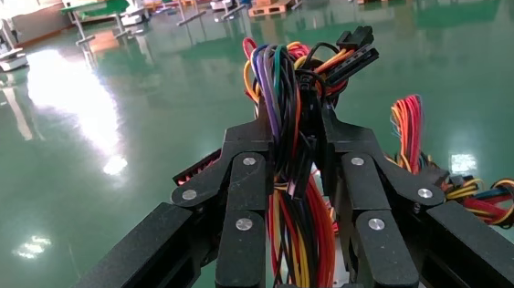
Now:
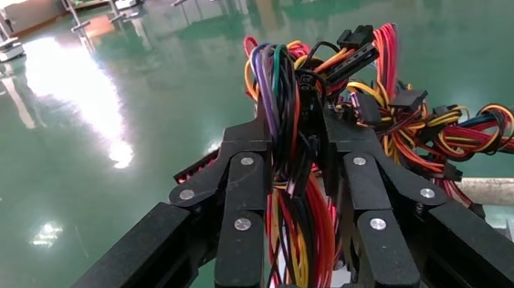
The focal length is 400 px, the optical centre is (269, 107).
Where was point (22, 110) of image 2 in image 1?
[21, 122]
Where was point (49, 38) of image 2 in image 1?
[53, 50]
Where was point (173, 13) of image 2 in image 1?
[177, 32]
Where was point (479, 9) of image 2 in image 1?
[480, 46]
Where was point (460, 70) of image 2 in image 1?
[460, 106]
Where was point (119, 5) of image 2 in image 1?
[124, 22]
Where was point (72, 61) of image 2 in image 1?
[74, 74]
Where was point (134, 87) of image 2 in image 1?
[135, 104]
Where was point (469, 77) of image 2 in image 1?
[469, 114]
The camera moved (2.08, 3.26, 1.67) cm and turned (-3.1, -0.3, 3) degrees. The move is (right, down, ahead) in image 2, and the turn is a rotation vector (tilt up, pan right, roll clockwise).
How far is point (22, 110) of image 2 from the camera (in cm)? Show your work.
Match in image 1: (21, 122)
Lens distortion: small
Without the rotation = (21, 122) rotated by (3.1, 0.3, -3) degrees = (25, 113)
Parallax in x = 25 − 22 = 3 px, too small to triangulate
Depth ≈ 394.1 cm
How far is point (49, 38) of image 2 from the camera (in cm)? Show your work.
Match in image 1: (53, 50)
Lens distortion: small
Without the rotation = (53, 50) rotated by (3.1, 0.3, -3) degrees = (51, 39)
Parallax in x = 51 − 49 = 2 px, too small to triangulate
Depth ≈ 727.7 cm
